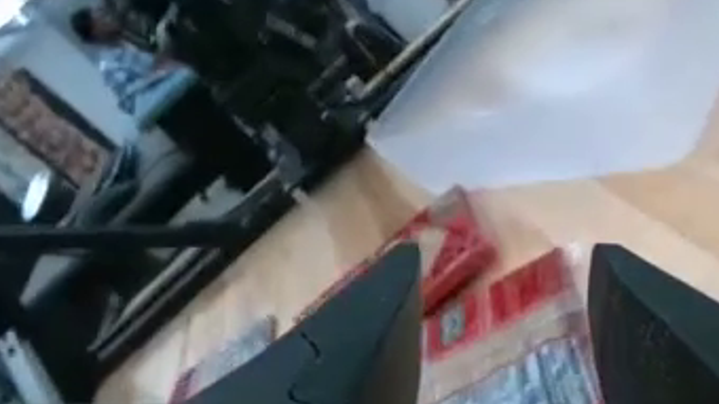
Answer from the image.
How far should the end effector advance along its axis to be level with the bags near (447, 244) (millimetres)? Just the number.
292
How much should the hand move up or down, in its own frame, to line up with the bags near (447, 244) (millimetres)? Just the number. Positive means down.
148
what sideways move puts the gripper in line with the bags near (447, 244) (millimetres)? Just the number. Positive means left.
6
